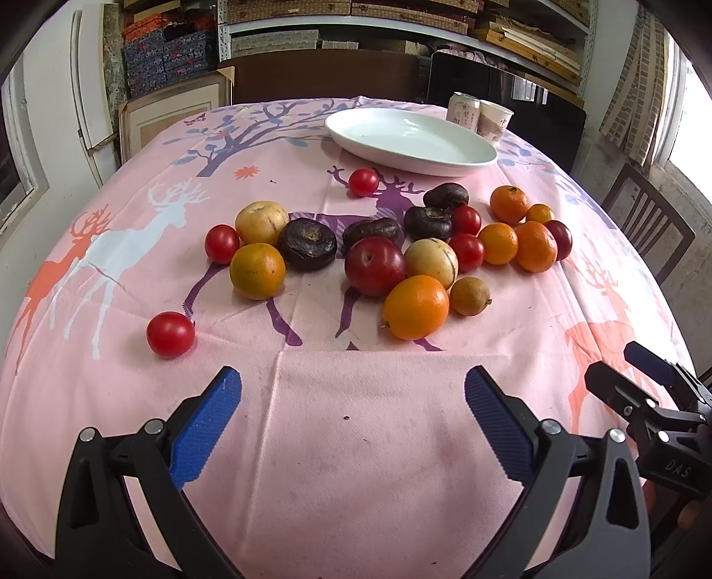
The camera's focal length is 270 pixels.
Question: Which is farther from the spot the photo was taken from, the empty white plate at (410, 143) or the red apple at (375, 266)?
Answer: empty white plate

Question: Which is nearest the camera out of the spot at pixel (367, 327) and the spot at pixel (555, 429)?
Answer: spot at pixel (555, 429)

Question: Tell me which of the spot at pixel (188, 313) and the spot at pixel (206, 133) is more distant from the lens.
Answer: spot at pixel (206, 133)

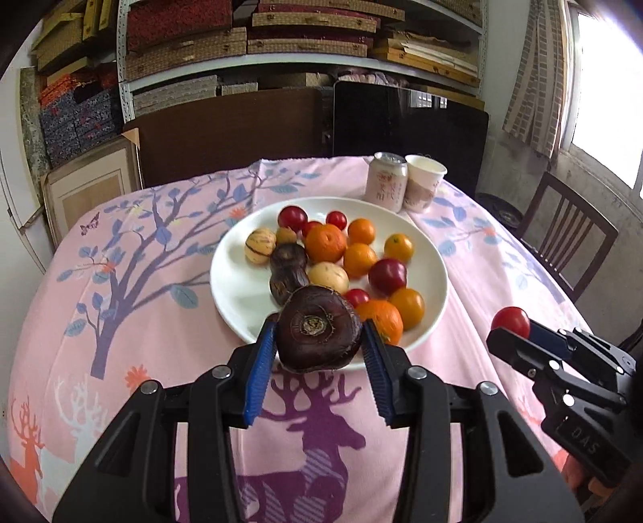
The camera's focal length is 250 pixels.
Question: Which is farther from the spot the photo was taken from, the drink can at (387, 182) or the spot at pixel (454, 73)?
Answer: spot at pixel (454, 73)

Question: Which is nearest the camera out of the tomato at (510, 321) and the paper cup at (424, 183)?
Answer: tomato

Question: Tell me which of the spot at pixel (470, 403) and the pink deer-print cloth at (141, 322) is more distant from the lens.
Answer: pink deer-print cloth at (141, 322)

